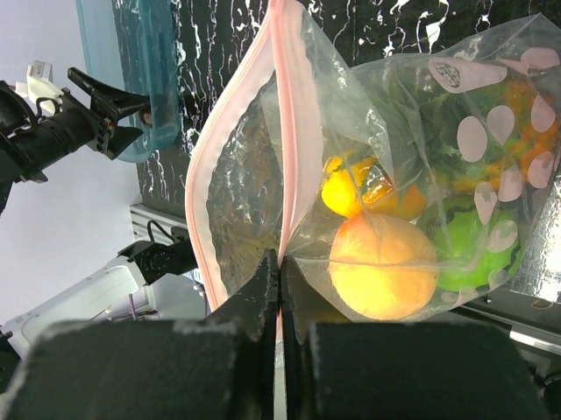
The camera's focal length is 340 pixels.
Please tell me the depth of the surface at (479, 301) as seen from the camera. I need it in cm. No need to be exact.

38 cm

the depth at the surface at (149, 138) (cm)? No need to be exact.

72 cm

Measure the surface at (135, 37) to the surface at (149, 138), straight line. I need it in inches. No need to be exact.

8 in

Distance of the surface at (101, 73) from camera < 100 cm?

Yes

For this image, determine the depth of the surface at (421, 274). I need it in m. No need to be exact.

0.24 m

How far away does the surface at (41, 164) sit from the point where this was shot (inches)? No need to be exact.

19 in

